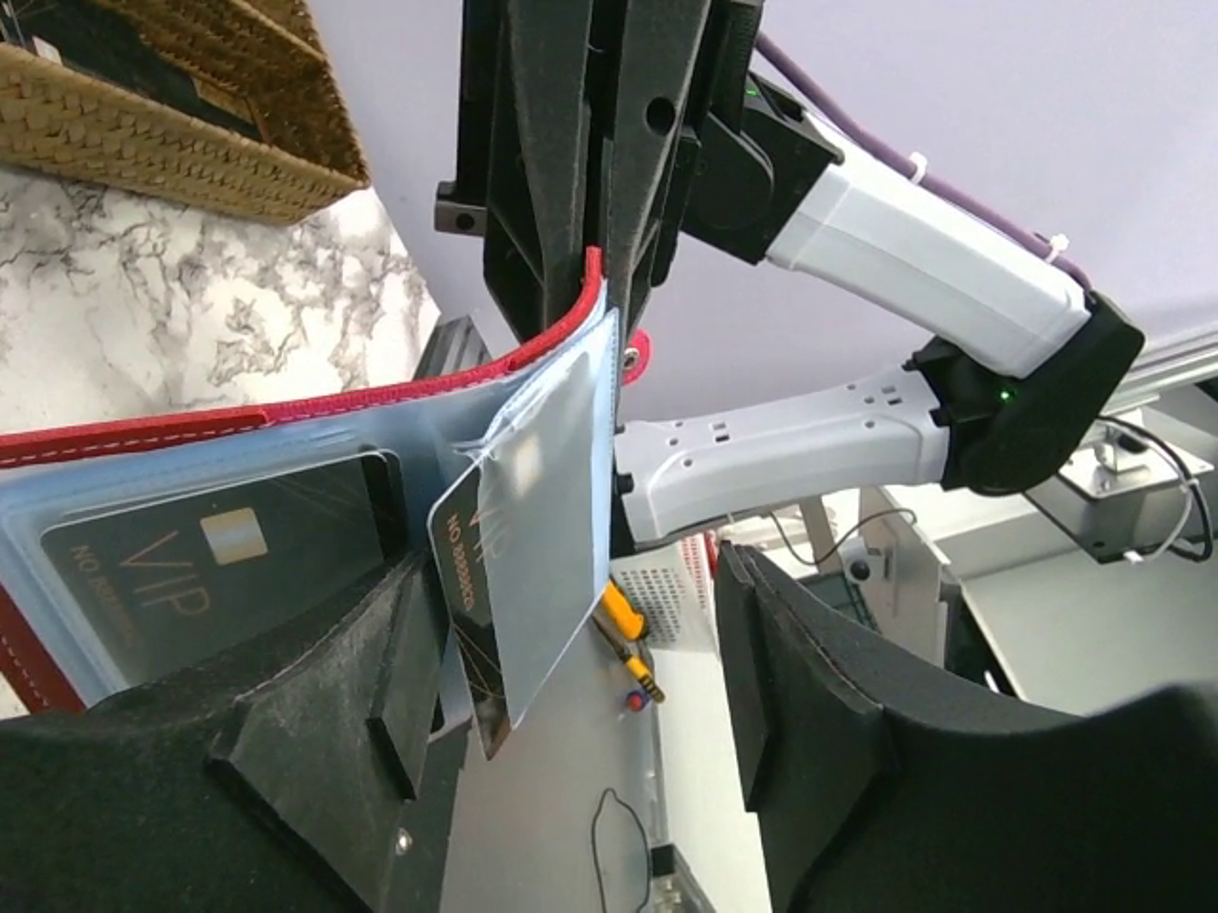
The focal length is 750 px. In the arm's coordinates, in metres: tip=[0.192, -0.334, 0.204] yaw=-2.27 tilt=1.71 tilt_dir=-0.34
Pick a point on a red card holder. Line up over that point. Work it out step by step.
Red card holder: at (40, 683)
Where the gripper would land: (534, 576)
Error right in the picture ~ -0.030 m
Error up in the picture ~ -0.030 m
Picture right, in the arm's axes = (cos(yaw), sin(yaw)) = (cos(-2.27), sin(-2.27)) = (-0.644, -0.765)
Picture up, in the arm's axes = (-sin(yaw), cos(yaw)) = (0.765, -0.644)
Move = error right * picture right + error up * picture up = -0.030 * (-0.644, -0.765) + (-0.030) * (0.765, -0.644) = (-0.004, 0.042) m
New position = tip + move = (0.192, -0.334) + (-0.004, 0.042) = (0.188, -0.292) m
Distance to move = sqrt((-0.004)**2 + 0.042**2) = 0.042 m
Already lined up (within 0.02 m)? 0.042 >= 0.02, so no
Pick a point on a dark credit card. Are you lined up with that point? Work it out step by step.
Dark credit card: at (179, 579)
Where the gripper would land: (534, 576)
Error right in the picture ~ -0.035 m
Error up in the picture ~ -0.022 m
Picture right, in the arm's axes = (cos(yaw), sin(yaw)) = (cos(-2.27), sin(-2.27)) = (-0.644, -0.765)
Picture up, in the arm's axes = (-sin(yaw), cos(yaw)) = (0.765, -0.644)
Move = error right * picture right + error up * picture up = -0.035 * (-0.644, -0.765) + (-0.022) * (0.765, -0.644) = (0.006, 0.041) m
New position = tip + move = (0.192, -0.334) + (0.006, 0.041) = (0.198, -0.293) m
Distance to move = sqrt(0.006**2 + 0.041**2) = 0.041 m
Lined up (within 0.02 m)? 0.041 >= 0.02, so no
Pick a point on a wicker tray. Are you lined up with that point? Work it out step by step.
Wicker tray: at (69, 124)
Where the gripper would land: (534, 576)
Error right in the picture ~ -0.136 m
Error up in the picture ~ 0.163 m
Picture right, in the arm's axes = (cos(yaw), sin(yaw)) = (cos(-2.27), sin(-2.27)) = (-0.644, -0.765)
Picture up, in the arm's axes = (-sin(yaw), cos(yaw)) = (0.765, -0.644)
Move = error right * picture right + error up * picture up = -0.136 * (-0.644, -0.765) + 0.163 * (0.765, -0.644) = (0.212, -0.001) m
New position = tip + move = (0.192, -0.334) + (0.212, -0.001) = (0.404, -0.335) m
Distance to move = sqrt(0.212**2 + (-0.001)**2) = 0.212 m
Lined up (within 0.02 m)? 0.212 >= 0.02, so no
